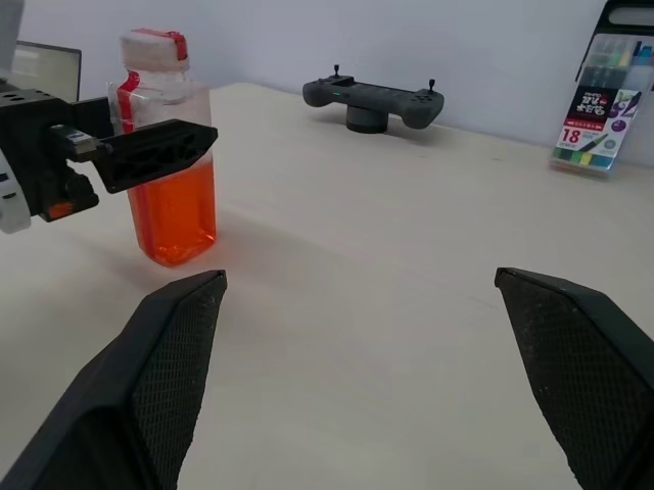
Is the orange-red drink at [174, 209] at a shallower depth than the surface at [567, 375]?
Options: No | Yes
No
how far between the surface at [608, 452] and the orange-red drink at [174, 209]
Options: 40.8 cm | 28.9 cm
28.9 cm
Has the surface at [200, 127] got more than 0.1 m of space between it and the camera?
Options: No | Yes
Yes
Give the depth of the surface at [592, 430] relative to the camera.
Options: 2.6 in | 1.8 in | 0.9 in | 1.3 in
2.6 in
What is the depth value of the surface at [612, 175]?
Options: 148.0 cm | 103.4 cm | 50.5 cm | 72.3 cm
50.5 cm
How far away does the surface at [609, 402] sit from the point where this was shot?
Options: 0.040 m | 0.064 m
0.064 m
